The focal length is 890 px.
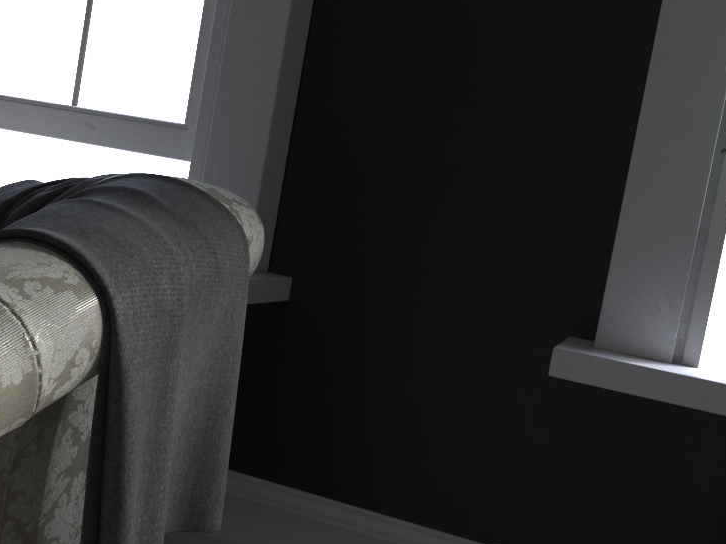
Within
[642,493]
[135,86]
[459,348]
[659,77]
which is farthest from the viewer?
[135,86]

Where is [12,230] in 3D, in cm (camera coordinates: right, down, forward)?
(-46, -6, 119)

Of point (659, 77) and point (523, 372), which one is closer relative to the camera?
point (659, 77)

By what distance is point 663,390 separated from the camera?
6.19 ft

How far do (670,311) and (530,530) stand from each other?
27.2 inches

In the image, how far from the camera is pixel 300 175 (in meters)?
2.49

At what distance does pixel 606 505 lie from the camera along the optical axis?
2.22 meters

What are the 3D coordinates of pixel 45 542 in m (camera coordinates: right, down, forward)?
(-0.52, 0.44, 1.45)

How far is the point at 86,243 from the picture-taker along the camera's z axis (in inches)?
46.1

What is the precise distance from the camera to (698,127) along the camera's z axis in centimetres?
201

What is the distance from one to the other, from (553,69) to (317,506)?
1339 millimetres

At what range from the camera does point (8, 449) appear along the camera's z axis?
4.24ft

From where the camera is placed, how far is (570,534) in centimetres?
225

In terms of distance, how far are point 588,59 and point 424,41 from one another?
436 mm

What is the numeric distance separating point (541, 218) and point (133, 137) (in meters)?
1.20

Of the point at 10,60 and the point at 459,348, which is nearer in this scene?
the point at 459,348

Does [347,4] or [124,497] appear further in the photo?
[347,4]

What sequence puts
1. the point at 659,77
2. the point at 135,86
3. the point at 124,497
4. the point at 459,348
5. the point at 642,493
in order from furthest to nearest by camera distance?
1. the point at 135,86
2. the point at 459,348
3. the point at 642,493
4. the point at 659,77
5. the point at 124,497

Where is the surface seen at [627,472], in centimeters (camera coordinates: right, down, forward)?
(66, 50, 220)

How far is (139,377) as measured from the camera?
45.9 inches

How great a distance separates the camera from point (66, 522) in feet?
4.95

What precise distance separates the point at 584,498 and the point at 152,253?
1453mm

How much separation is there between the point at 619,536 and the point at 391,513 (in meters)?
0.60
